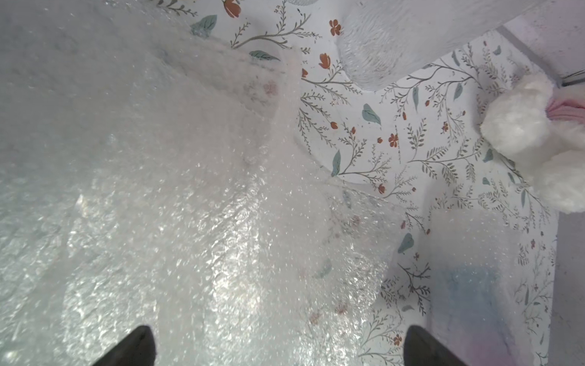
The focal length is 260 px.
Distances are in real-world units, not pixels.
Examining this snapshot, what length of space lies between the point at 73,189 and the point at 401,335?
0.367 metres

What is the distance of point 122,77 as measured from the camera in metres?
0.191

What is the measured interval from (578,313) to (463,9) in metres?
0.675

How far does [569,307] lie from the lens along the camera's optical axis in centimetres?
54.5

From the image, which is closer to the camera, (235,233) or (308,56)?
(235,233)

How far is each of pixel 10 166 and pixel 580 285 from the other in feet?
2.884

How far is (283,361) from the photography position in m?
0.245

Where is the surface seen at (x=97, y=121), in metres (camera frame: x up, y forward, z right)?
(0.041, 0.183, -0.141)

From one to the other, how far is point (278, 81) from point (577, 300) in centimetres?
73.0

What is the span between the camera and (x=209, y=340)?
214mm

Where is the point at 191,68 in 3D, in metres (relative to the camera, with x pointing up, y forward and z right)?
(0.088, 0.214, -0.084)

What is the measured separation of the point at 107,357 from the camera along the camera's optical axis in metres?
0.072

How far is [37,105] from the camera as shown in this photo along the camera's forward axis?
0.168 m

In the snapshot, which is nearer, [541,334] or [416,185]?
[416,185]

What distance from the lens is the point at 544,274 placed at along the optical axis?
493 mm

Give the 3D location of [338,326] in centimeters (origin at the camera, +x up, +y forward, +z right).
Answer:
(-14.5, 27.5, 4.9)

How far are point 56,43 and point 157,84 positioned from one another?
0.211 ft

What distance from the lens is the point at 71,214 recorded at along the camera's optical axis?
174 mm

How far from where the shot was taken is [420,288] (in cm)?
33.7

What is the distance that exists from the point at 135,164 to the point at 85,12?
0.105m

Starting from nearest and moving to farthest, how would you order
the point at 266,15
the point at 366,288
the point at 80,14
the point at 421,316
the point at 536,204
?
the point at 80,14, the point at 266,15, the point at 366,288, the point at 421,316, the point at 536,204

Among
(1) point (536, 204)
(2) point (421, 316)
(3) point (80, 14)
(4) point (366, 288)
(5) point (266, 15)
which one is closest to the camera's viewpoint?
(3) point (80, 14)

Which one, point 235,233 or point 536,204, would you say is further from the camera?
point 536,204
